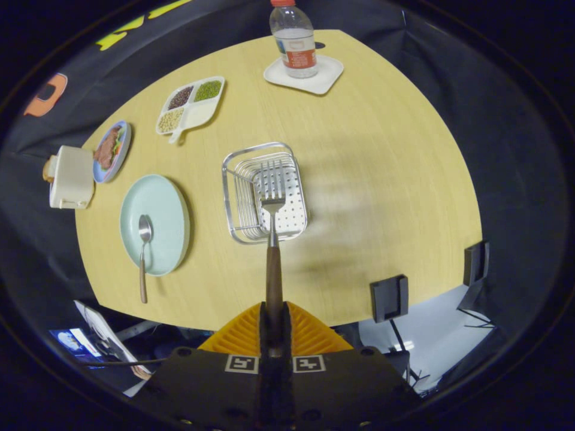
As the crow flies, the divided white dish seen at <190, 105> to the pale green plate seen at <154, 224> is 0.295 metres.
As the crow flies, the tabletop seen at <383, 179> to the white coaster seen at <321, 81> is 0.241 metres.
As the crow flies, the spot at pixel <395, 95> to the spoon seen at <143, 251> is 0.612 metres.
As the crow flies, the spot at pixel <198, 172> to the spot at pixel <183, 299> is 0.276 metres.
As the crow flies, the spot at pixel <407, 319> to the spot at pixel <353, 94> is 1.353 metres.
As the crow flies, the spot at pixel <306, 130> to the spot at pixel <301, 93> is 0.102 metres.
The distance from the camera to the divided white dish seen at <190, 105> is 0.301 metres.
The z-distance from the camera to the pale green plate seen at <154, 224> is 0.312 metres.
